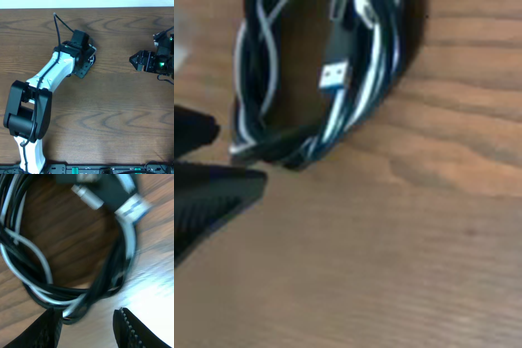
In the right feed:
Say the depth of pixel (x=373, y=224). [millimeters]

~336 millimeters

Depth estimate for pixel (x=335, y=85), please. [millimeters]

~338 millimeters

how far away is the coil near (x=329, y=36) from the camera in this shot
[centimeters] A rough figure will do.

~36 centimeters

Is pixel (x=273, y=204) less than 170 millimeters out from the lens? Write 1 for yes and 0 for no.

0

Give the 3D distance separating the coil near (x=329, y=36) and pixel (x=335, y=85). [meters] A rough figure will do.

~0.04 meters

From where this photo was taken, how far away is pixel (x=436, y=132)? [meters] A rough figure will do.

~0.31 meters

